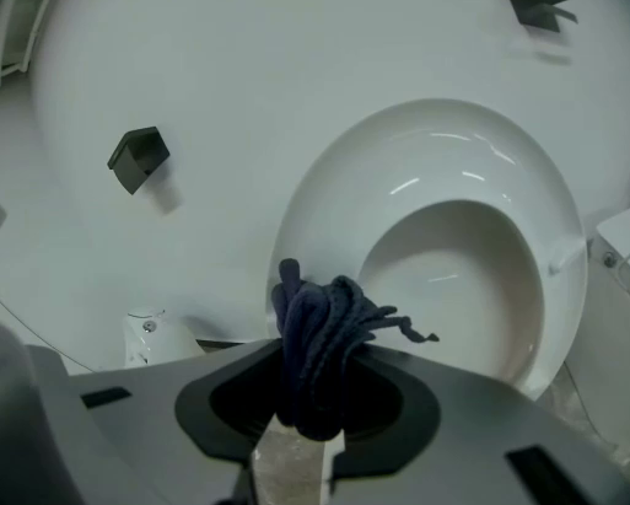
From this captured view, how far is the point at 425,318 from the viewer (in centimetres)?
16.8

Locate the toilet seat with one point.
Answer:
(403, 141)

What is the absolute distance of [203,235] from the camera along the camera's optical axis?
22.13 inches

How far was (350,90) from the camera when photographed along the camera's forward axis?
29.6cm

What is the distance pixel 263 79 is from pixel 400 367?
496 mm

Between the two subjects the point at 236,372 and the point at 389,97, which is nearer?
the point at 236,372

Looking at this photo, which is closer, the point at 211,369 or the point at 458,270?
the point at 211,369

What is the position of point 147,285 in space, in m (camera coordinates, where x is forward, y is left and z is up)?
(0.836, 0.958, -0.196)

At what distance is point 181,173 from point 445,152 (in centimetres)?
61.1

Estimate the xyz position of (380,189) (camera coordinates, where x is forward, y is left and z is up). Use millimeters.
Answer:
(112, -42, 40)

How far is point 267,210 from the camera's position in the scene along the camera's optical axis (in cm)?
47.9

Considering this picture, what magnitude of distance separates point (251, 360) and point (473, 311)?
207mm

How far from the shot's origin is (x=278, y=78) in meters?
0.295

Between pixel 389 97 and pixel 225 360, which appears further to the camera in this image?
pixel 389 97

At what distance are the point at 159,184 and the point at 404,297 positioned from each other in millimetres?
716

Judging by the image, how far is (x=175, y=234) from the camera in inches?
22.80

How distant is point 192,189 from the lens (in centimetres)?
47.0

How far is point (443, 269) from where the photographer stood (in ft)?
0.479
